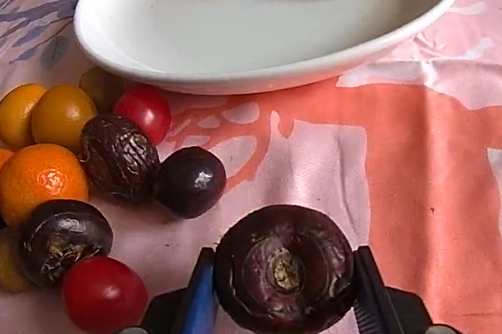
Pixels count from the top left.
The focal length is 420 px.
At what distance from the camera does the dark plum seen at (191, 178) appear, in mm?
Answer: It's roughly 153 millimetres from the lens.
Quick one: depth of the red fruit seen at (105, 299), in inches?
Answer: About 4.9 inches.
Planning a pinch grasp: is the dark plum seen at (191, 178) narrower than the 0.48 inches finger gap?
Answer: nope
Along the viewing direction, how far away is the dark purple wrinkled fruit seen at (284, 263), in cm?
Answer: Maybe 10.7 centimetres.
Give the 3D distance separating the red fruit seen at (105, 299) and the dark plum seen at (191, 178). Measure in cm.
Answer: I'd say 5.6 centimetres.
